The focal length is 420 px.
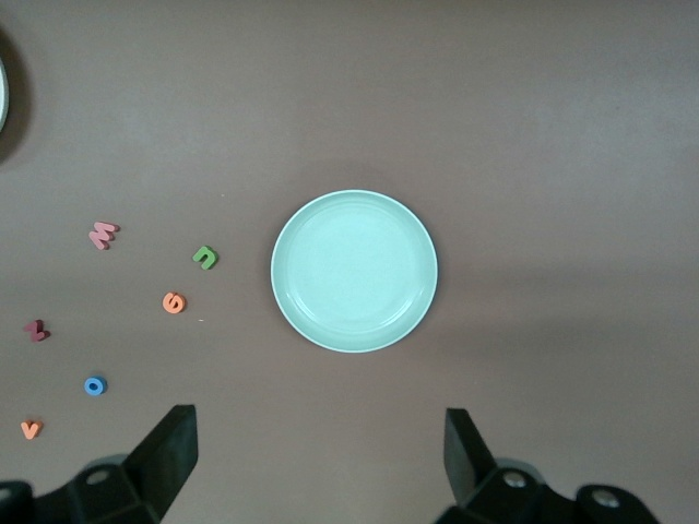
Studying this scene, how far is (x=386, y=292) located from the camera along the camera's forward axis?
1.731ft

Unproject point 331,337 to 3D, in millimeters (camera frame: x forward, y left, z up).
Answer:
(528, 26, -93)

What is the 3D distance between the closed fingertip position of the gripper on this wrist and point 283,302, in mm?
358

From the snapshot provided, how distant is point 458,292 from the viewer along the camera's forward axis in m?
0.531

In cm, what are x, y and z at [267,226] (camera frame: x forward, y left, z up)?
(52.1, 10.5, 4.6)

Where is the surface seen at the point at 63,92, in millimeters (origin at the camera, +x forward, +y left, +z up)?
(497, 342, 204)

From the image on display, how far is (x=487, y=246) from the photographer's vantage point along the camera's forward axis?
1.706 feet

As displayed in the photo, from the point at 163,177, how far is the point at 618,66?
0.551 metres

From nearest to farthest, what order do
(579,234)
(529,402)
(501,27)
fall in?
(501,27)
(579,234)
(529,402)

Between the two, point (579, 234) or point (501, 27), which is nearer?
point (501, 27)

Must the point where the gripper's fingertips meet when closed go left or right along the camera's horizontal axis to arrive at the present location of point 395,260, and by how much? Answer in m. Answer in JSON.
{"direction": "right", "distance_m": 0.064}

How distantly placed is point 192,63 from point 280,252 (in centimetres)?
24.2

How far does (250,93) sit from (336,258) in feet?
0.719

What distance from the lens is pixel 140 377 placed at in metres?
0.560

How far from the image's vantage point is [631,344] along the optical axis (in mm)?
539

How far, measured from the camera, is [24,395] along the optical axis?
0.567 m

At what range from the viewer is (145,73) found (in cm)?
49.1

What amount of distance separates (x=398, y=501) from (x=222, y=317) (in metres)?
0.353

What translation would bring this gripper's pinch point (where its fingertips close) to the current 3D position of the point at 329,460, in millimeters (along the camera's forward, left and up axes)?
(412, 21, -209)

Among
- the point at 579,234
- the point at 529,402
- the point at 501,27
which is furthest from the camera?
the point at 529,402

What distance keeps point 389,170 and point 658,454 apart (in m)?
0.524

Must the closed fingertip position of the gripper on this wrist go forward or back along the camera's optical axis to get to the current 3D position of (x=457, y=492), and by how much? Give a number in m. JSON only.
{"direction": "back", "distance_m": 0.036}

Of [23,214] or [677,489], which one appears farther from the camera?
[677,489]

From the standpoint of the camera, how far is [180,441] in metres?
0.135

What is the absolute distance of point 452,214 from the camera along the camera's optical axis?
0.514 meters

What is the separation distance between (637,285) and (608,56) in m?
0.277

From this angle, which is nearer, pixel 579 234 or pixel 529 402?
pixel 579 234
